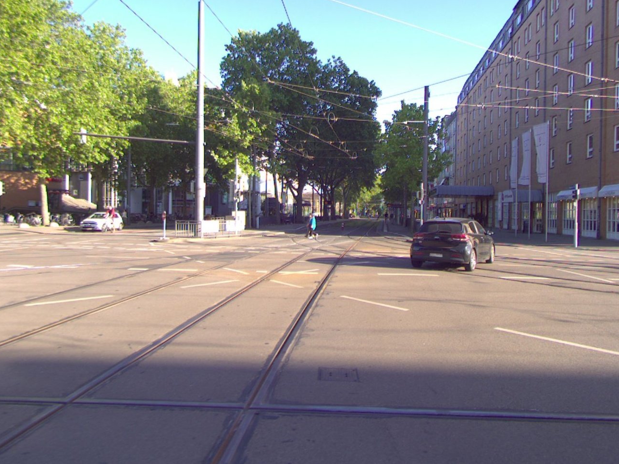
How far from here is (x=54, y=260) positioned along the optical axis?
505 inches

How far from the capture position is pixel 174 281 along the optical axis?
946cm

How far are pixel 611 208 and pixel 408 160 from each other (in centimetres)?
1461

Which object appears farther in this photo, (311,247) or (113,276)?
(311,247)

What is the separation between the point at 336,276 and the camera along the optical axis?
423 inches

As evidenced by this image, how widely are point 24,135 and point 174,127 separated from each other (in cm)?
2538

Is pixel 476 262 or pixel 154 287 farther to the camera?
pixel 476 262

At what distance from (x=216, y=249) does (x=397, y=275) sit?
28.7 ft

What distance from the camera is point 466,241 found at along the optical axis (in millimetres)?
13044

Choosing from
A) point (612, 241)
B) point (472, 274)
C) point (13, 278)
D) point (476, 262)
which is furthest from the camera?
point (612, 241)

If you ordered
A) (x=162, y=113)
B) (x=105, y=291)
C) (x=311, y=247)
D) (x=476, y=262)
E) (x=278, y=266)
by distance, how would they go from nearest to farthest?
(x=105, y=291) → (x=278, y=266) → (x=476, y=262) → (x=311, y=247) → (x=162, y=113)

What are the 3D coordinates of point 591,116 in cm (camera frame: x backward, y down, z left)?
(-3722, -861, -2162)

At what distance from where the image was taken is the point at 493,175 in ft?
223

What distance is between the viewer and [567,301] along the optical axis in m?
8.26

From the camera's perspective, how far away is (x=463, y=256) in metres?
12.9

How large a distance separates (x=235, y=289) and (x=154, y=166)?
54894 millimetres

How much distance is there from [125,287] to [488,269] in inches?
357

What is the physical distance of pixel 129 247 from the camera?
17.9 m

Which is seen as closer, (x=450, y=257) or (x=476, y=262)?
(x=450, y=257)

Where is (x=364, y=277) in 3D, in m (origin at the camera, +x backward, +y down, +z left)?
(-10.79, 0.97, -1.22)

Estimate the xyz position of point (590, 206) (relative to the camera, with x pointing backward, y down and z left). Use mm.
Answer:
(-37612, -1890, -21619)

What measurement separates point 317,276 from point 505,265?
6.41m

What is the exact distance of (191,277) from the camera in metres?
10.1
